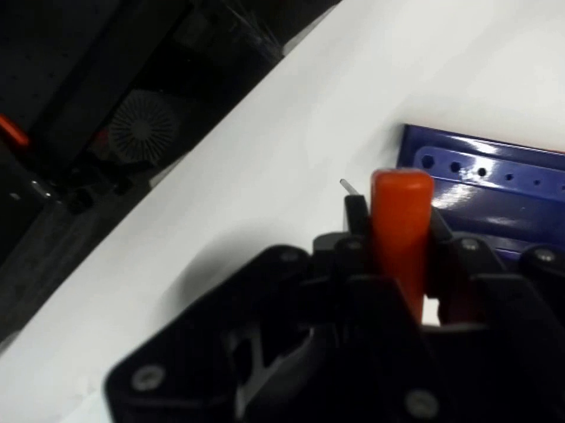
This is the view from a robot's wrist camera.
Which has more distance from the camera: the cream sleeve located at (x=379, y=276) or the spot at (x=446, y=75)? This photo doesn't show any cream sleeve.
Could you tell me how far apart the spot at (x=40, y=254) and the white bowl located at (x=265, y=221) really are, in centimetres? I'd need a view that shows the white bowl, and this one doesn't.
